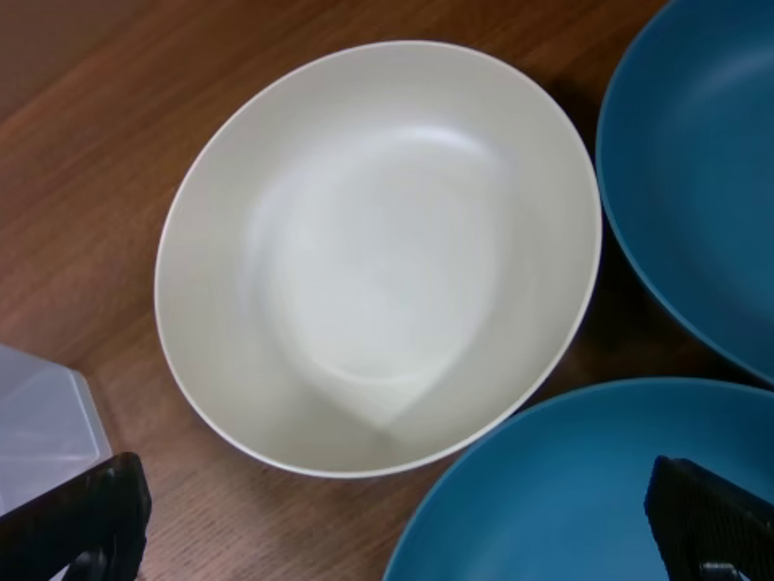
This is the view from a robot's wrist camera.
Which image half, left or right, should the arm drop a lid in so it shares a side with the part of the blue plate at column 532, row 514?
right

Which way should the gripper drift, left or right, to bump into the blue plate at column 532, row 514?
right

